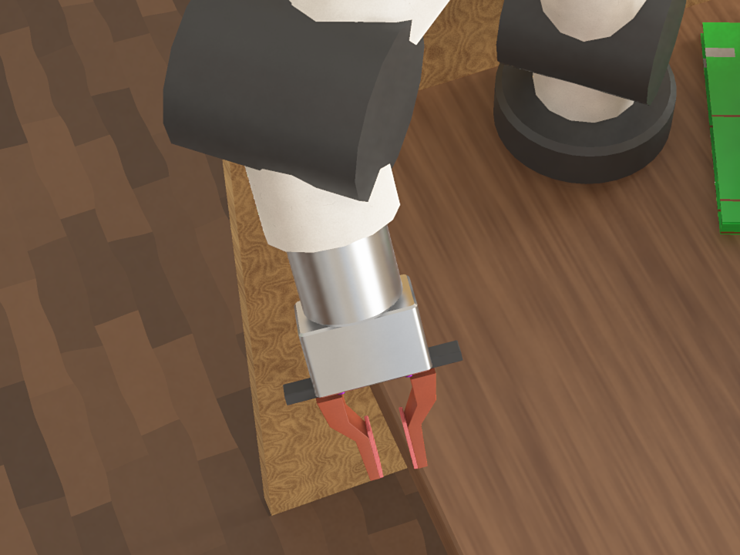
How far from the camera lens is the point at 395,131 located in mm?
875

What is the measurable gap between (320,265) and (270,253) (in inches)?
20.67

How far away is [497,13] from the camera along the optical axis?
1.288m

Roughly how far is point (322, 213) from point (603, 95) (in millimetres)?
333

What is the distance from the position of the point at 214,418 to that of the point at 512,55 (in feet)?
2.459

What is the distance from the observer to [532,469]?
105.9 centimetres

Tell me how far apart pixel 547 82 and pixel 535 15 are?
0.064m

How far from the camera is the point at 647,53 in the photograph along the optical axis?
1082 mm

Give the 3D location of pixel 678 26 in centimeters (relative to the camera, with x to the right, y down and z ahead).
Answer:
(18.8, -15.3, 115.1)

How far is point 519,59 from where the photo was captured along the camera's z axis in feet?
3.683

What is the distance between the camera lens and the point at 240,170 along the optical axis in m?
1.316

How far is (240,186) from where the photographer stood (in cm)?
133.0

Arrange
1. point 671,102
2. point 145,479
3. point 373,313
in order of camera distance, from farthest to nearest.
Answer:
point 145,479 → point 671,102 → point 373,313

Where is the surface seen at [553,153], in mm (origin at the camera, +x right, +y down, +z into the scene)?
(112, -76, 1153)

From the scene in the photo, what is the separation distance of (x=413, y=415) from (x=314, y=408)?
669mm

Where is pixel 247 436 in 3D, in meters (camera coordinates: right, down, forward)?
(-0.115, 0.149, 1.770)

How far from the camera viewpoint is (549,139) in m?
1.152

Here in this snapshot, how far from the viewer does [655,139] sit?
1163mm

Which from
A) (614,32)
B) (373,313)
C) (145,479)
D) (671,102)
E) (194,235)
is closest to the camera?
(373,313)

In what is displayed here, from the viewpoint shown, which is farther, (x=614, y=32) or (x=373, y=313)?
(x=614, y=32)

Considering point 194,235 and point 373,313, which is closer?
point 373,313

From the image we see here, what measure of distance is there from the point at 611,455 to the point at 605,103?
0.729ft
